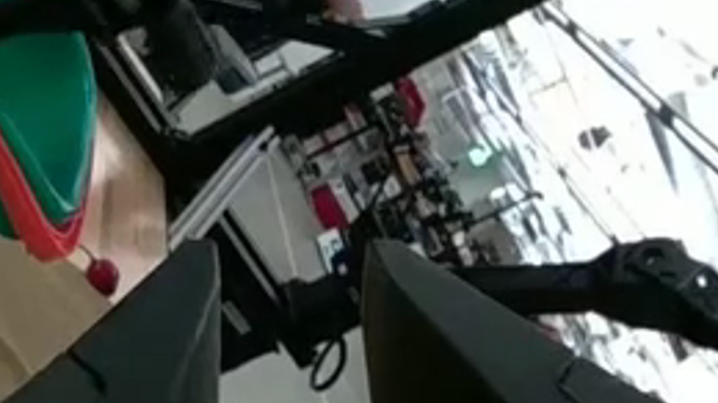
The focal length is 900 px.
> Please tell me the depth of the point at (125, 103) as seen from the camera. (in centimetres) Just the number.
79.7
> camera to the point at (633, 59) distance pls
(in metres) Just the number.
4.572
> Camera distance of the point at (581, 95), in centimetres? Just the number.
462.3
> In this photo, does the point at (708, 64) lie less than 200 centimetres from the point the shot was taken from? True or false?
False.
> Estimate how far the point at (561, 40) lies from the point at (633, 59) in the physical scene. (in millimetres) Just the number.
350
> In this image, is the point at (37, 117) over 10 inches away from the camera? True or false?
True.
